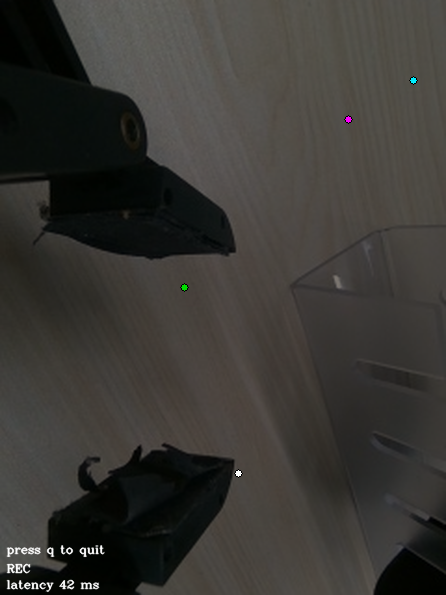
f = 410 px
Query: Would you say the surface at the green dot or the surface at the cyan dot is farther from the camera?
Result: the surface at the cyan dot
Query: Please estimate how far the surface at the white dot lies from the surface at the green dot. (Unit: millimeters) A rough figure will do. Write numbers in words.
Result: ninety-three millimetres
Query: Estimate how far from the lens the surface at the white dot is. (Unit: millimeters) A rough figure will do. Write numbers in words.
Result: one hundred eighty-four millimetres
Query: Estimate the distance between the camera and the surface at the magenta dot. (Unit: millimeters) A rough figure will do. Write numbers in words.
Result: one hundred ninety-four millimetres
